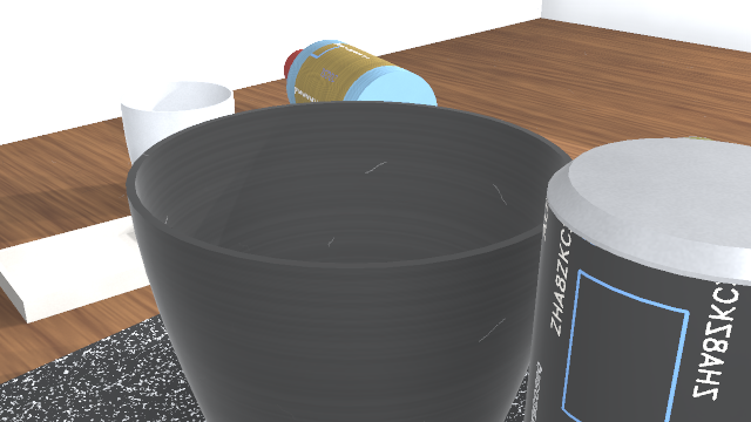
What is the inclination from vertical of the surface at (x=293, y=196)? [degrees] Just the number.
10
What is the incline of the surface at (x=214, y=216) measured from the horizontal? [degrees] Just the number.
80
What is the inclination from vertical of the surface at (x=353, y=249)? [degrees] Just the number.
13
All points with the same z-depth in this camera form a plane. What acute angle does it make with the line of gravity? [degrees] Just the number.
24
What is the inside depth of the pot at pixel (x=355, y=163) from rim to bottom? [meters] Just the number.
0.086
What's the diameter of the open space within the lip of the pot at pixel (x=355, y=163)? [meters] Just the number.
0.137
